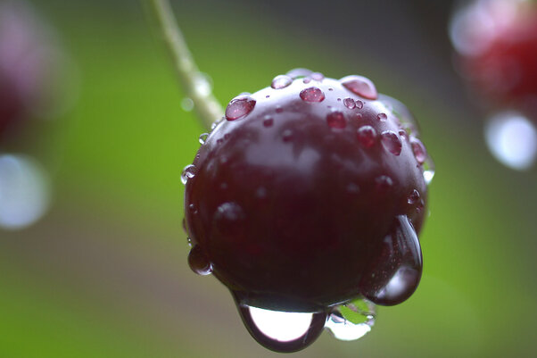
1. need distance the cherry near x=309, y=198 to the water droplet near x=394, y=266
0.9 cm
2. Estimate depth: the water droplet near x=394, y=266.
8.0 cm
3. Camera-to-cherry near x=309, y=198 range?
7.8 cm
4. please estimate depth for pixel x=268, y=298
8.1 cm
5. More than 3.9 cm between the camera and pixel x=294, y=124? Return a boolean.
true
6. Taking 20 cm as the threshold, is pixel x=171, y=47 beyond it from the camera? Return a boolean.
false
7. Are the camera and pixel x=315, y=112 separated by more than 3 cm? Return a boolean.
true
